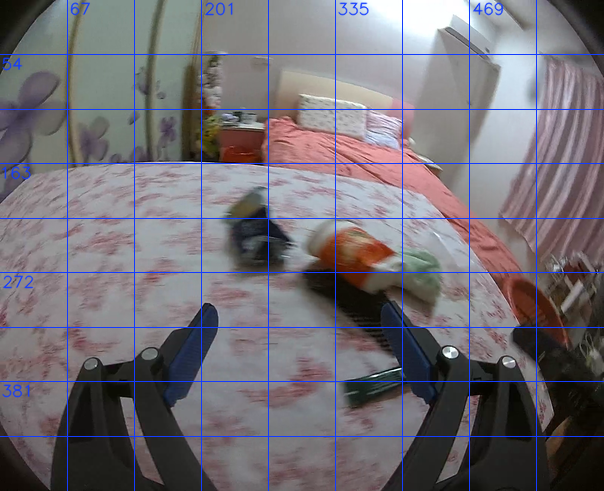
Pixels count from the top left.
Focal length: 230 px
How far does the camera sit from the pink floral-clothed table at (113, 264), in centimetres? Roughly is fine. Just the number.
19
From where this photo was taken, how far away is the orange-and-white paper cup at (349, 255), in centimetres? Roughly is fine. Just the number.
21
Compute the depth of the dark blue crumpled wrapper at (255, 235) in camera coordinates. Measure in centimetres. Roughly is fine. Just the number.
25
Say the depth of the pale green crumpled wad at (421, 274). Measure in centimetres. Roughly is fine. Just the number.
24
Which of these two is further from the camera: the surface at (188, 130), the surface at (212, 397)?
surface at (188, 130)
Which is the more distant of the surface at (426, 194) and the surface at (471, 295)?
surface at (426, 194)
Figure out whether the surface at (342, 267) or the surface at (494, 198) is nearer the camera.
surface at (342, 267)
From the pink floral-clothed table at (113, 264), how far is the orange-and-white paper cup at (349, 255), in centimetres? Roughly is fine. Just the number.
25
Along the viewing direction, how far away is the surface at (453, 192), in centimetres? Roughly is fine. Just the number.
275
